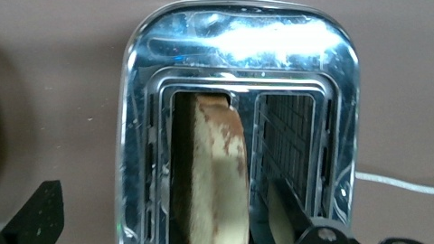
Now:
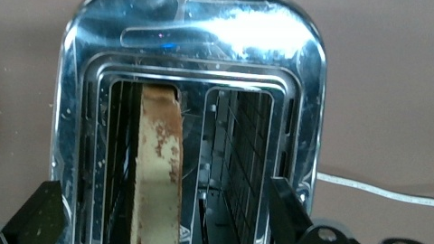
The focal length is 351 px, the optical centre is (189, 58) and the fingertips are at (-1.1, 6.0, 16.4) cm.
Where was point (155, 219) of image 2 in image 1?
[228, 208]
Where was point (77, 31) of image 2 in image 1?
[139, 50]
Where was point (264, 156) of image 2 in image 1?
[308, 152]
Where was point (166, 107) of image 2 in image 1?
[226, 112]
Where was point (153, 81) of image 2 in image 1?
[207, 91]
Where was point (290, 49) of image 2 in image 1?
[327, 55]
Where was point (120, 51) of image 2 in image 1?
[178, 66]
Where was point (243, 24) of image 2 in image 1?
[285, 36]
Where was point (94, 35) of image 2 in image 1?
[155, 53]
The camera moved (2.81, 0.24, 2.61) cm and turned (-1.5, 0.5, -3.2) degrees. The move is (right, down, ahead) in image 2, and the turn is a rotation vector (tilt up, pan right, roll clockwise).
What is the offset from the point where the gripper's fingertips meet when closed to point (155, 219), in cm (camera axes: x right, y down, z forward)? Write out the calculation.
Same point in image 1: (228, 208)
Lens distortion: small
With the camera's turn undone = (228, 208) rotated by (1.5, -0.5, 3.2) degrees = (216, 199)
Parallax in x = 216 - 155 = 61 px
Pixels from centre = 216 - 189 = 27 px
Depth = (focal length * move right - pixels from centre * move ahead) / parallax = (351 * 2.81 - 27 * 2.61) / 61 = (986.31 - 70.47) / 61 = 915.84 / 61 = 15.0 cm
Right of the camera = (x - centre x) * depth / focal length = (155 - 189) * 15.0 / 351 = -1.5 cm
Down from the camera = (y - centre y) * depth / focal length = (219 - 58) * 15.0 / 351 = 6.9 cm
Offset = (right, down, depth) - fingertips = (-1.5, 6.9, 15.0) - (-1.1, 6.0, 16.4) = (-0.4, 0.9, -1.4) cm
Between the fingers? yes
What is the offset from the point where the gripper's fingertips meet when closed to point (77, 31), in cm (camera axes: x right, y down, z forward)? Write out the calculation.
Same point in image 1: (139, 50)
Lens distortion: small
With the camera's turn undone = (139, 50) rotated by (1.5, -0.5, 3.2) degrees = (137, 38)
Parallax in x = 137 - 77 = 60 px
Pixels from centre = 137 - 189 = -52 px
Depth = (focal length * move right - pixels from centre * move ahead) / parallax = (351 * 2.81 - (-52) * 2.61) / 60 = (986.31 - (-135.72)) / 60 = 1122.03 / 60 = 18.7 cm
Right of the camera = (x - centre x) * depth / focal length = (77 - 189) * 18.7 / 351 = -6.0 cm
Down from the camera = (y - centre y) * depth / focal length = (31 - 58) * 18.7 / 351 = -1.4 cm
Offset = (right, down, depth) - fingertips = (-6.0, -1.4, 18.7) - (-1.1, 6.0, 16.4) = (-4.9, -7.4, 2.3) cm
Between the fingers? no
